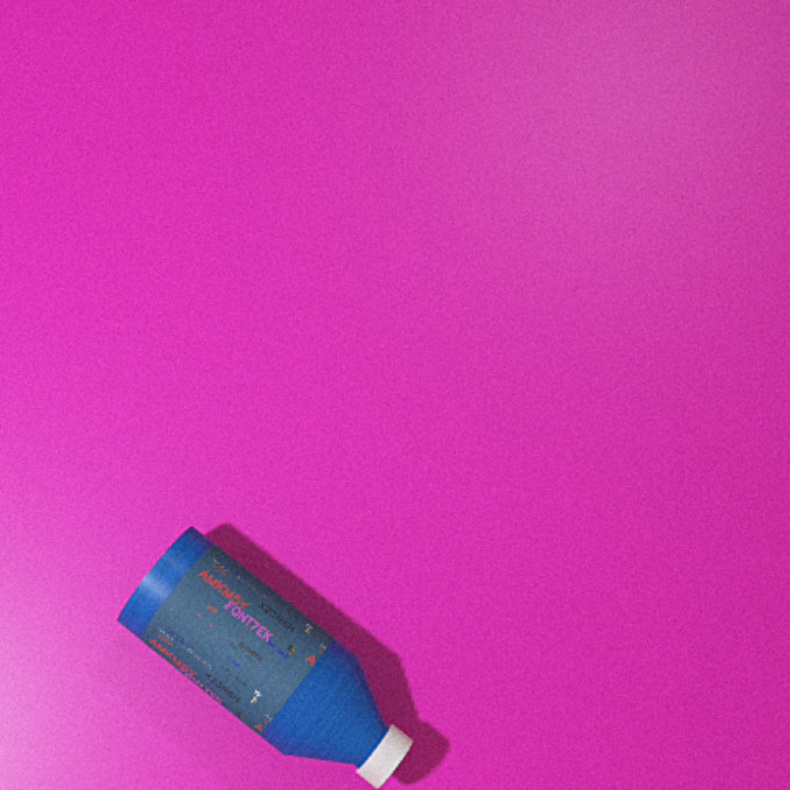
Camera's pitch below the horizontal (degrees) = 77 deg
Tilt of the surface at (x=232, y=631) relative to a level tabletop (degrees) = 2 deg
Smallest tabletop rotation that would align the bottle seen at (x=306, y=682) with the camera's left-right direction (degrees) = 37 deg
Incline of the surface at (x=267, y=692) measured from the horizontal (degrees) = 22 deg
